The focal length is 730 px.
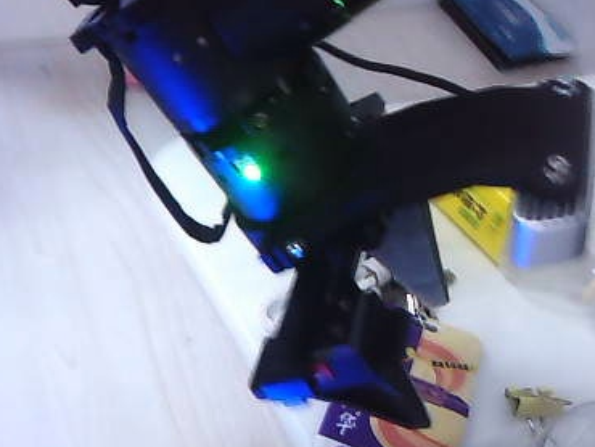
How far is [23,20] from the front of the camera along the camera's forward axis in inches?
25.76

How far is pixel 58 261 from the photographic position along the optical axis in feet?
1.610

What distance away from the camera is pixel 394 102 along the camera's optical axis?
68.8 cm

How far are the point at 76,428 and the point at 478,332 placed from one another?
0.785ft

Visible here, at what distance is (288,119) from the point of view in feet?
0.780

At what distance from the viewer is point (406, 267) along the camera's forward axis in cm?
33.5

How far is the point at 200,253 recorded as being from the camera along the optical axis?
0.443 meters

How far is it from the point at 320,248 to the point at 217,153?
0.167 ft

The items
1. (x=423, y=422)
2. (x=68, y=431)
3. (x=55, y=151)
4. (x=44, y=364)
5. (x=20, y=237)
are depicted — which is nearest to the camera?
(x=423, y=422)

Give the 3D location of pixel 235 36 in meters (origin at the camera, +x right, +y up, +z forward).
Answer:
(-0.018, 0.054, 0.217)

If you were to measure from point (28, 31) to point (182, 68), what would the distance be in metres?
0.501

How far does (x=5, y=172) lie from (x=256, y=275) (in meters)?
0.234

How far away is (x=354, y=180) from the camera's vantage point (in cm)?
24.5

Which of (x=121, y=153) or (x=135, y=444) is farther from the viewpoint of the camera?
(x=121, y=153)

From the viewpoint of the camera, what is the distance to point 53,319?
45.7cm

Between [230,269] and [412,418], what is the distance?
0.574 feet

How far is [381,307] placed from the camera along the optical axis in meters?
0.250

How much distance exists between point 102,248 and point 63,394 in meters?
0.119

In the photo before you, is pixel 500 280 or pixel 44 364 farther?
pixel 500 280

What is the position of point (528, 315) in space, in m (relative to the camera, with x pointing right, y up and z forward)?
(0.138, -0.056, 0.445)

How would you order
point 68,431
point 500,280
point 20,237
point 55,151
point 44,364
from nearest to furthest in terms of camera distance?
point 68,431 < point 44,364 < point 500,280 < point 20,237 < point 55,151

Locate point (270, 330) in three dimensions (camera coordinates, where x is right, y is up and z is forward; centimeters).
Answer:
(-1.5, -5.9, 40.2)
